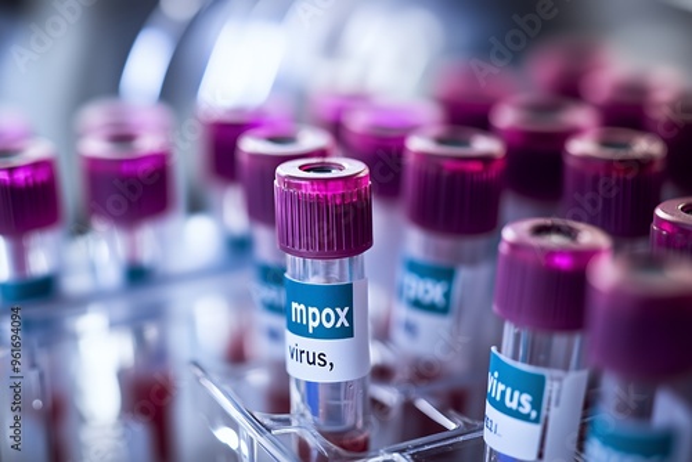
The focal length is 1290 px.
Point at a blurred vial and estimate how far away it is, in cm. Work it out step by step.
Pixel: (449, 262)
Opposite edges: (446, 403), (454, 129)
Apparent span = √((454 - 446)² + (403 - 129)²) = 274 px
Real span ≈ 5.0 cm
Distance from the camera = focal length × real span / apparent span = 1290 × 5.0 / 274 = 23.5 cm
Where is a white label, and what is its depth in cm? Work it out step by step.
Pixel: (327, 331)
Opposite edges: (324, 284), (330, 382)
Apparent span = √((330 - 324)² + (382 - 284)²) = 98 px
Real span ≈ 1.6 cm
Distance from the camera = focal length × real span / apparent span = 1290 × 1.6 / 98 = 21.1 cm
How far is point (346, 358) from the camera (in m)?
0.21
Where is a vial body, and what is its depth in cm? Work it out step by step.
Pixel: (335, 396)
Opposite edges: (323, 260), (339, 446)
Apparent span = √((339 - 323)² + (446 - 260)²) = 187 px
Real span ≈ 3.1 cm
Distance from the camera = focal length × real span / apparent span = 1290 × 3.1 / 187 = 21.4 cm
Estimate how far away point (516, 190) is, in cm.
25.4
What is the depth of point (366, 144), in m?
0.25
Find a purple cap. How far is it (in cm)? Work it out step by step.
Pixel: (545, 273)
Opposite edges: (521, 325), (570, 222)
Apparent span = √((570 - 521)² + (325 - 222)²) = 114 px
Real span ≈ 1.7 cm
Distance from the camera = focal length × real span / apparent span = 1290 × 1.7 / 114 = 19.2 cm
